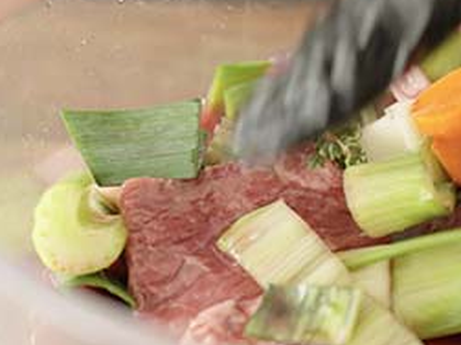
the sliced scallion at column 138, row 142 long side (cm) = 3.7
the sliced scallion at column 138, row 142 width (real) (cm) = 1.9
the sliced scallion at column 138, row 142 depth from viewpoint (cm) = 63.1
